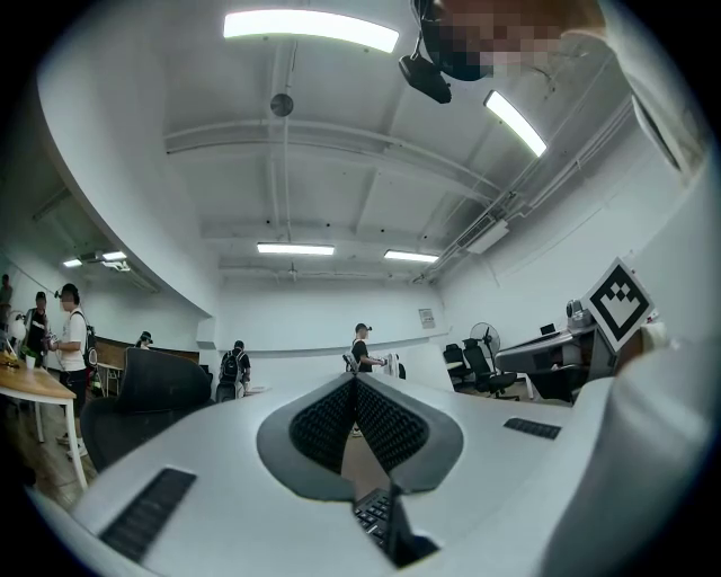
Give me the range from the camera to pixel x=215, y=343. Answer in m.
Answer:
2.819 m from the camera.
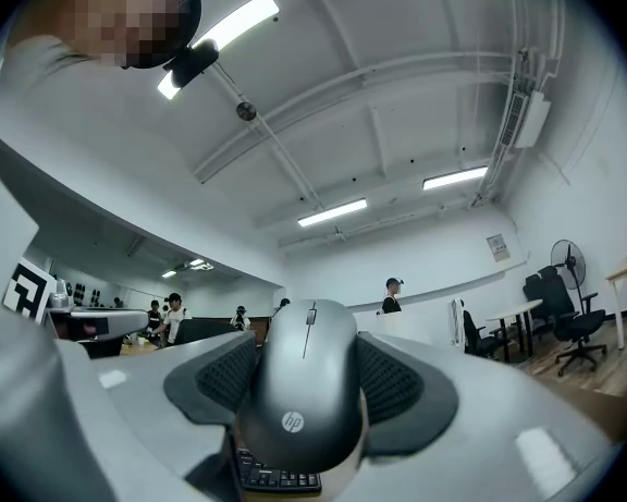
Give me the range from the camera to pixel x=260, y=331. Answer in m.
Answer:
4.291 m from the camera.
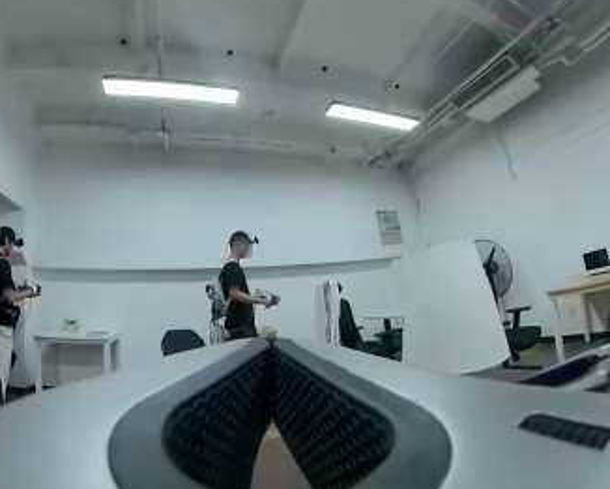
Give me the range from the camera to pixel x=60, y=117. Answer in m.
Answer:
2.500 m from the camera.
